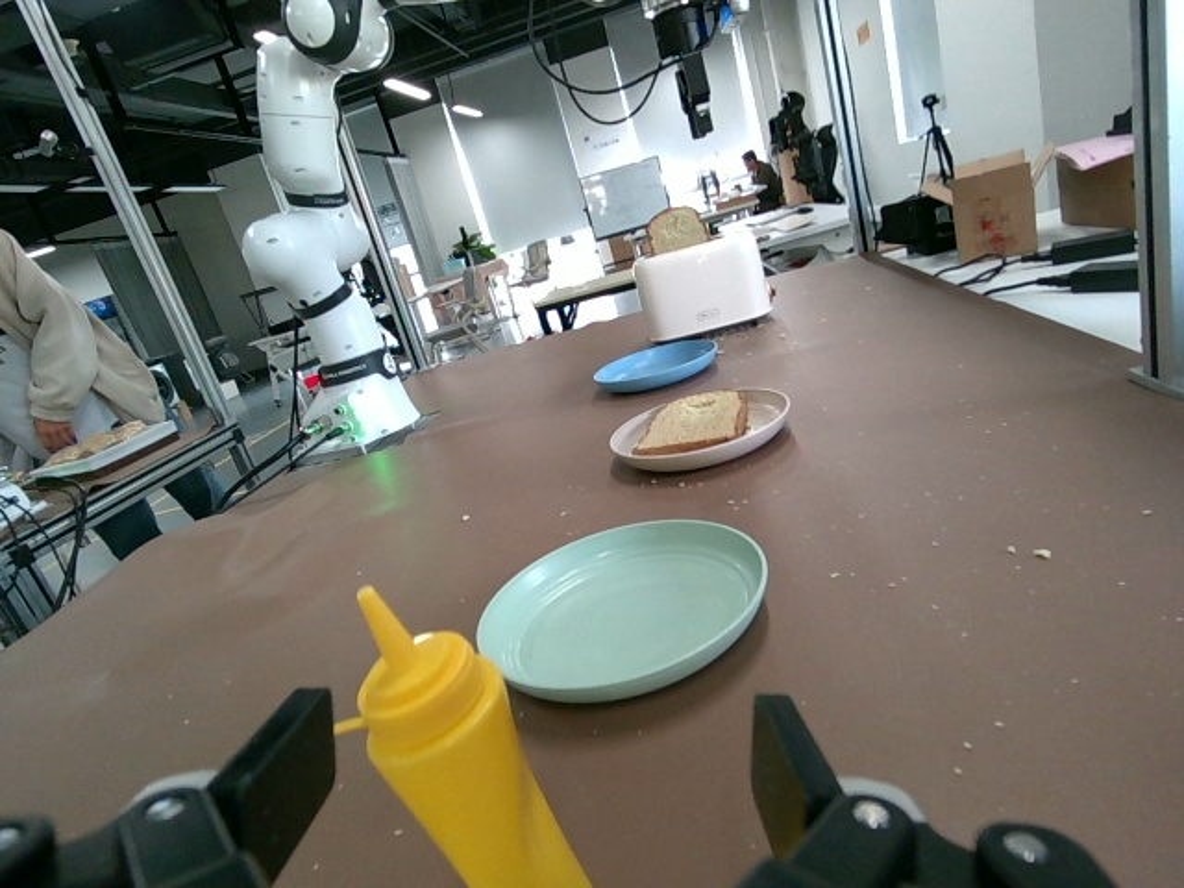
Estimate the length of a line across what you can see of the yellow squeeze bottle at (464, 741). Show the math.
True size ≈ 4.1 cm
Endpoints: (384, 776), (511, 721)
Size in pixels = √((511 - 384)² + (776 - 721)²) = 138 px
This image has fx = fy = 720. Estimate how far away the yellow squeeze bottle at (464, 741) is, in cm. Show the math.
Distance = focal length × true size / size in pixels = 720 × 4.1 / 138 = 21.4 cm
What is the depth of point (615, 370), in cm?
116.5
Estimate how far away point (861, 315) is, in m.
1.133
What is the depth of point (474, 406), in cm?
130.3
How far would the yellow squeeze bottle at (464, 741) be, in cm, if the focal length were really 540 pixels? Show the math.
Distance = focal length × true size / size in pixels = 540 × 4.1 / 138 = 16.0 cm
